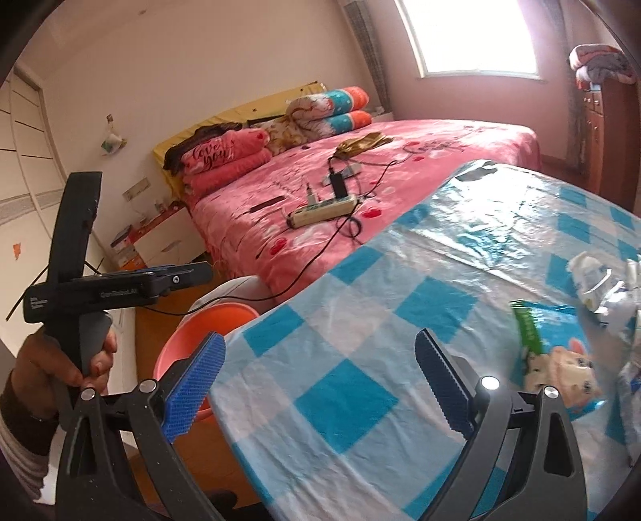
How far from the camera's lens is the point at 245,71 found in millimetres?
1776

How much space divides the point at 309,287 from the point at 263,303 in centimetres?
33.8

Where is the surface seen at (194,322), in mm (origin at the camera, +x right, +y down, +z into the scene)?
(-236, 105, 406)

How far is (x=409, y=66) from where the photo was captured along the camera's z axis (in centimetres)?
205.2

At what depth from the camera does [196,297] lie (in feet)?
4.661

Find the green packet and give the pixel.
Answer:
(557, 352)

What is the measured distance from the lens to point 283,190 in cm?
99.6

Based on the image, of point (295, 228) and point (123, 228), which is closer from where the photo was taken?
point (295, 228)

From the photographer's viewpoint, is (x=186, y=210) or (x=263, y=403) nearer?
(x=263, y=403)

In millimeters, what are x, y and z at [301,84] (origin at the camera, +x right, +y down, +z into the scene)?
(-232, -1961, 2150)

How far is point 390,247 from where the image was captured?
0.888 ft

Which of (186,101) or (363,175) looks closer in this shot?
(363,175)

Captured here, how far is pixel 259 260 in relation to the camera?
612 millimetres

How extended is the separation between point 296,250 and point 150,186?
1.954 meters

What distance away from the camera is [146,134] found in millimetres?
1483

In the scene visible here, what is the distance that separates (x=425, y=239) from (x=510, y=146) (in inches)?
37.94

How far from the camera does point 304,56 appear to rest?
2.025 metres

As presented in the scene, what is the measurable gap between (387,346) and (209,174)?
1.665m
